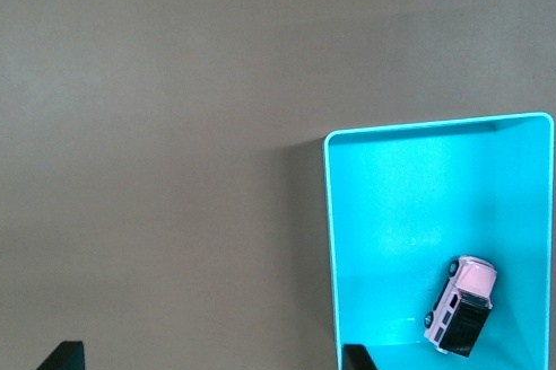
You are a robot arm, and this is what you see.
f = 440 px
What is the longest measurement of the toy seen at column 455, row 319?
a. 5.1 inches
b. 10.1 inches
c. 1.3 inches
d. 2.6 inches
a. 5.1 inches
Estimate the camera's range to the teal bin seen at column 423, row 195.
a. 35.9 inches
b. 89.6 inches
c. 56.7 inches
d. 22.7 inches
d. 22.7 inches
